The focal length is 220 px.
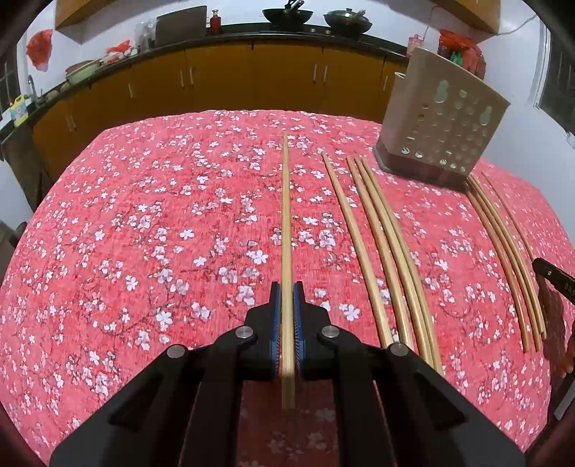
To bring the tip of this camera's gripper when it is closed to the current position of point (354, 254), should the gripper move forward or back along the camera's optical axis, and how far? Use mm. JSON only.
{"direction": "forward", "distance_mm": 22}

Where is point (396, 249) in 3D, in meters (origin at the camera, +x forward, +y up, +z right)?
(0.152, -0.012, 0.082)

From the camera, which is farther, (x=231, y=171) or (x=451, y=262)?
(x=231, y=171)

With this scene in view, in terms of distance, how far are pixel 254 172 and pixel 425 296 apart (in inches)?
7.09

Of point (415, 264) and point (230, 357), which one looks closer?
point (230, 357)

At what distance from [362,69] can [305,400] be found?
1.429m

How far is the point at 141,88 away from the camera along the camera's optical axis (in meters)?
0.927

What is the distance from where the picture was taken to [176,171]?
0.200 m

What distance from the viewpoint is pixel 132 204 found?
16.8cm

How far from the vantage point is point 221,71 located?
37.70 inches

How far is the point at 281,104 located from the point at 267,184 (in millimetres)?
1209

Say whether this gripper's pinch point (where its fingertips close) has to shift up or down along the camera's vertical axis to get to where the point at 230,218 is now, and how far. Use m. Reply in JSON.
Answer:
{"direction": "up", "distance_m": 0.046}

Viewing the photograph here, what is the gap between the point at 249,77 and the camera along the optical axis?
100.9 centimetres

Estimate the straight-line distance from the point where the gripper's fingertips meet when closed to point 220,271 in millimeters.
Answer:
44

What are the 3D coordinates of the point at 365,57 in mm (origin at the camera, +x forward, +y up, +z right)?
(913, 1006, 449)

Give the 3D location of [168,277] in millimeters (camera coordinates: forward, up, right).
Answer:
(130, -29, -79)

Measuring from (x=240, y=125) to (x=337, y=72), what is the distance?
1125 mm

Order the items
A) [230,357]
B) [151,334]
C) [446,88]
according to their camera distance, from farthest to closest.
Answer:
1. [446,88]
2. [151,334]
3. [230,357]

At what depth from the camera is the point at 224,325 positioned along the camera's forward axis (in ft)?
0.377

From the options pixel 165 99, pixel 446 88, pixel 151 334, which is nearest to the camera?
pixel 151 334

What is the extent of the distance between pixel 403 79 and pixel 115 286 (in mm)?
300

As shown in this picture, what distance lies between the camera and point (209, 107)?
1.128 metres

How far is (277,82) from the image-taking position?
1045 millimetres

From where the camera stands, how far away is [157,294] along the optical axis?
0.121 meters

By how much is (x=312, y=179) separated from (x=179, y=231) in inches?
4.94

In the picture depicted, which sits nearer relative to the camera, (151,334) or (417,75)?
(151,334)

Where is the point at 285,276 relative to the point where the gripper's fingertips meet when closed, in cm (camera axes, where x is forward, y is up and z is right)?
(-0.7, 1.0, -0.1)
